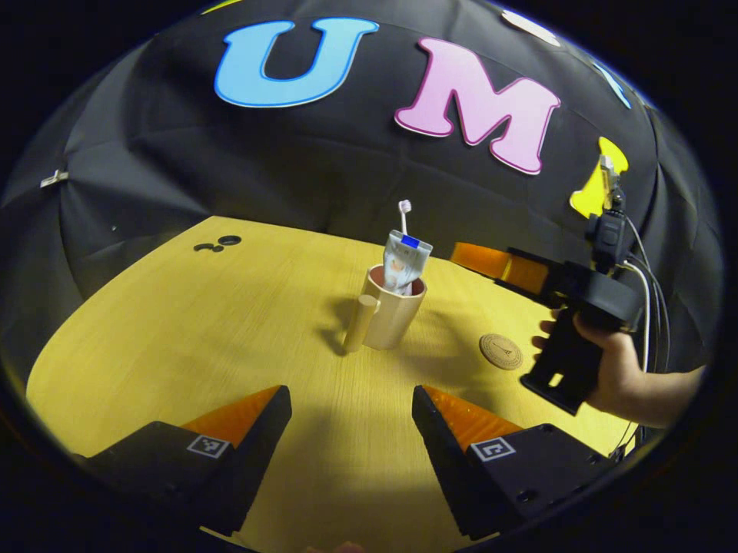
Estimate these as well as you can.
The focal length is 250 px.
Out of the toothpaste tube @ (x=404, y=263) and the round brown coaster @ (x=500, y=351), the one further from the camera is the round brown coaster.
The wooden desktop @ (x=210, y=338) is at a depth of 10 inches.
Seen from the camera, of the spot at (x=450, y=193) and the spot at (x=340, y=411) the further one is the spot at (x=450, y=193).
The range from the camera to the spot at (x=386, y=190) is 20 inches.
